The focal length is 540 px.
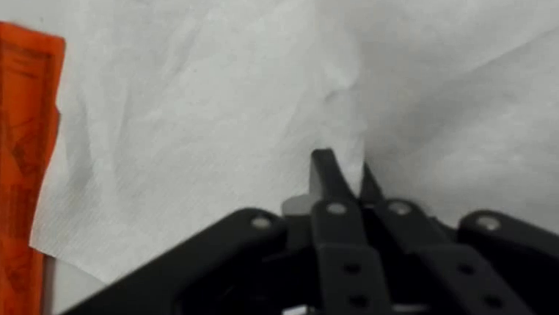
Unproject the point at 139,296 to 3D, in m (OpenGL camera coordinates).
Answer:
(-0.025, -0.025, -0.095)

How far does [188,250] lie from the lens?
11.0cm

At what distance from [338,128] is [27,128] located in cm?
11.4

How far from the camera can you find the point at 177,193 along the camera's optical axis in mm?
196

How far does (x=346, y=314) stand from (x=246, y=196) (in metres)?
0.106

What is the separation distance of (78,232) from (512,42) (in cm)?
16.8

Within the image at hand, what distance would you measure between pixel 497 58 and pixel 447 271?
0.078m

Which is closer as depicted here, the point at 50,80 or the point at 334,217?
the point at 334,217

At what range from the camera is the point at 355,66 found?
0.163m

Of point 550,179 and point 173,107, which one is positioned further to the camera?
point 173,107

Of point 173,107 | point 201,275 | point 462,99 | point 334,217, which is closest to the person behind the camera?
point 201,275

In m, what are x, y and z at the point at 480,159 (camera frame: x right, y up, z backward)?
(0.059, 0.000, -0.164)

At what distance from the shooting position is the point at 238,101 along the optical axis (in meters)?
0.178

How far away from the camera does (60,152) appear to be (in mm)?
197

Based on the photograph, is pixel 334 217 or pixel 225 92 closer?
pixel 334 217

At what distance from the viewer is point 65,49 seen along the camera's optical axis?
0.181 m

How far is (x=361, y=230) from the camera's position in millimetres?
120

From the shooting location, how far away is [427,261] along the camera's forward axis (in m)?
0.103

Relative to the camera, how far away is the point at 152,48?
0.175 m

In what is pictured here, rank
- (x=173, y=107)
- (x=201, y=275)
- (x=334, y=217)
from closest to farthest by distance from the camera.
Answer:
(x=201, y=275), (x=334, y=217), (x=173, y=107)

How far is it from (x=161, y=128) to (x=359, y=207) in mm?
84

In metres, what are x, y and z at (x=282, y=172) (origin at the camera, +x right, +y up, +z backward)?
(0.001, -0.005, -0.184)

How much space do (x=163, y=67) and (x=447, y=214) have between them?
0.340 feet
